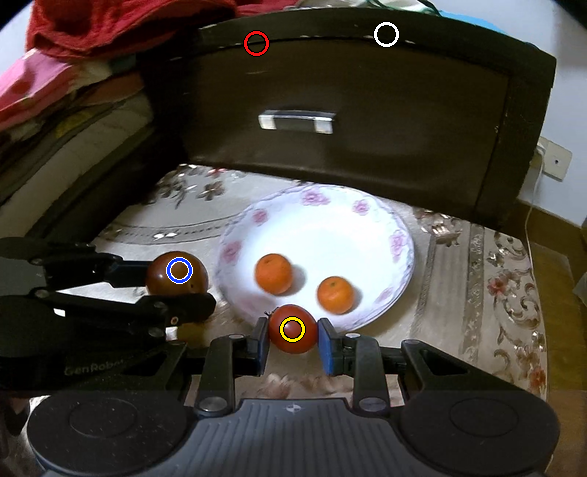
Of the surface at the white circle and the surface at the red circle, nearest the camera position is the surface at the white circle.
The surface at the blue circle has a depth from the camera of 15 cm.
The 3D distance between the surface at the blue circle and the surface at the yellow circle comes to 8 cm.
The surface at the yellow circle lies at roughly 13 cm from the camera.
